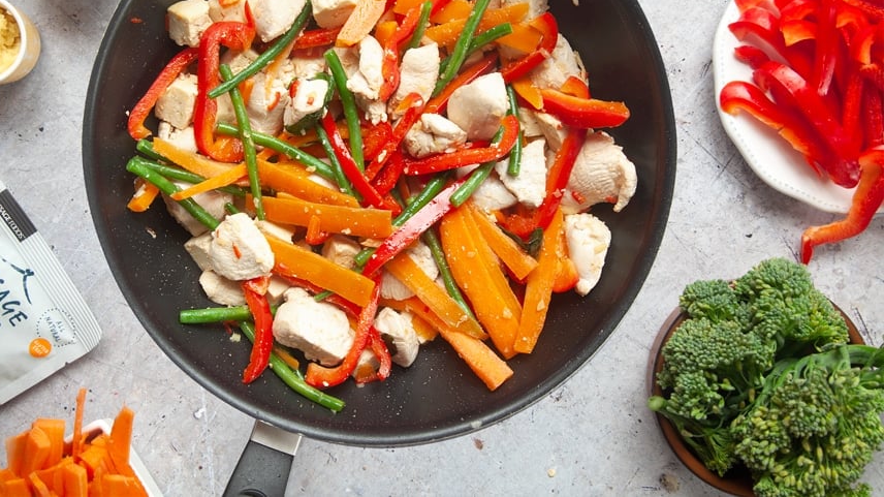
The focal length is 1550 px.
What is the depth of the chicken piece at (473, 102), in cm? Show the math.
Opposite edges: (488, 73), (488, 140)
Real size ≈ 3.7 cm
Apparent size = 140 - 73 = 67 px
Distance from the camera = focal length * real size / apparent size = 1550 * 3.7 / 67 = 85.6 cm
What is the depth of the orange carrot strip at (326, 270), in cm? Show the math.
Opposite edges: (264, 236), (374, 283)
Real size ≈ 6.6 cm
Apparent size = sqrt((374 - 264)^2 + (283 - 236)^2) = 120 px
Distance from the camera = focal length * real size / apparent size = 1550 * 6.6 / 120 = 85.2 cm
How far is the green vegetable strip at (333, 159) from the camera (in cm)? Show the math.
Opposite edges: (316, 125), (350, 194)
Real size ≈ 4.3 cm
Apparent size = sqrt((350 - 316)^2 + (194 - 125)^2) = 77 px
Distance from the camera = focal length * real size / apparent size = 1550 * 4.3 / 77 = 86.6 cm
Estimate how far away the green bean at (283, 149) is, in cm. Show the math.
Opposite edges: (219, 123), (334, 171)
Real size ≈ 7.0 cm
Apparent size = sqrt((334 - 219)^2 + (171 - 123)^2) = 125 px
Distance from the camera = focal length * real size / apparent size = 1550 * 7.0 / 125 = 86.8 cm
